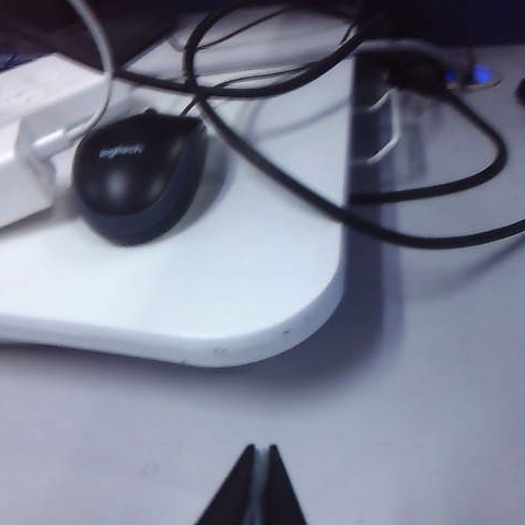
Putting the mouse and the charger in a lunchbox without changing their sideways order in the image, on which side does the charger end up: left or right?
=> Left.
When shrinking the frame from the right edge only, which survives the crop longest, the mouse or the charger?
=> The charger.
